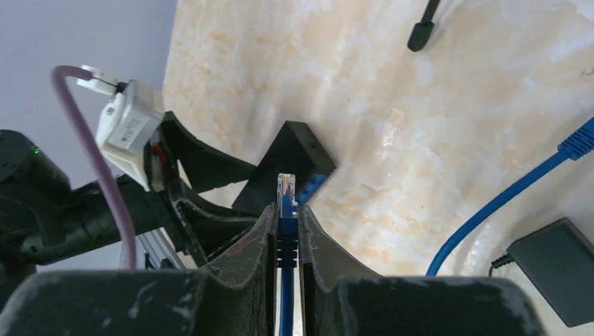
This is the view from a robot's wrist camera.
- Estimate the real-world distance between point column 561, row 83 and point column 564, row 90.
- It's about 0.5 cm.
- How far is point column 561, row 83 from where the picture was taken?
- Roughly 18.5 cm from the viewpoint.
- What's the depth to point column 205, row 114?
- 46.6 cm from the camera.
- please estimate depth for point column 564, row 90
- It's about 18.4 cm away.
- I need to know which is nearer the camera, point column 107, row 250 or point column 267, row 262.
- Going with point column 267, row 262.
- Looking at this photo, what's the depth of point column 255, row 15?
- Close to 37.8 cm.
- How far off is point column 403, row 257 from whoever took this picture?
- Looks like 25.9 cm.
